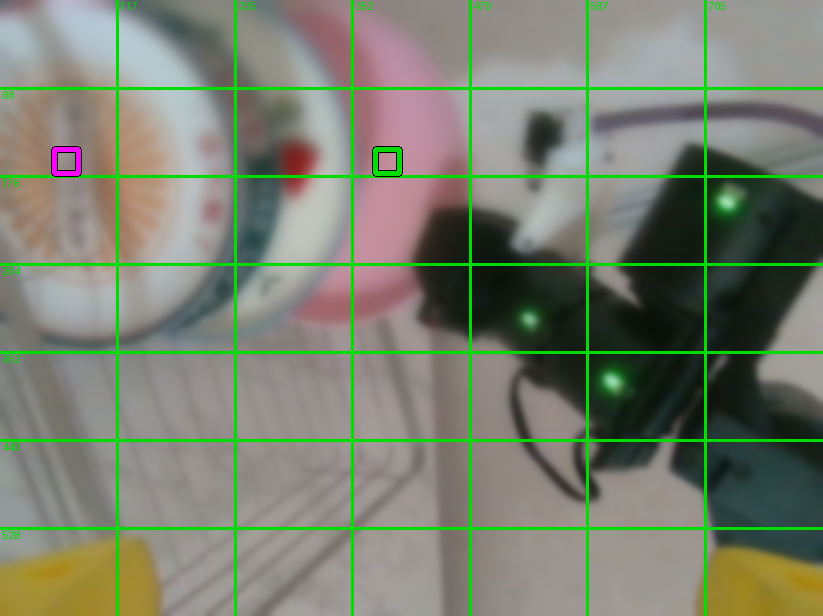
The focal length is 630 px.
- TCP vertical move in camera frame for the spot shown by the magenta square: Up.
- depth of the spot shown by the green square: 400 mm.
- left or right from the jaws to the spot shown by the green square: Left.
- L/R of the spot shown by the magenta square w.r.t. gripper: Left.
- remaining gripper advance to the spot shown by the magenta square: 274 mm.
